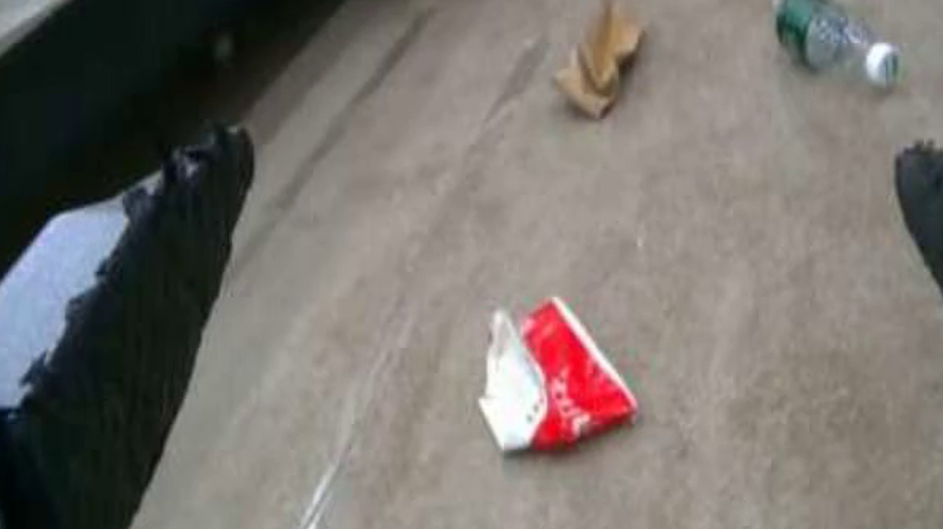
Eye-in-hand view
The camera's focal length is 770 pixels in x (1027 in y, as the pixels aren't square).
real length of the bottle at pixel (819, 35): 15.0 centimeters
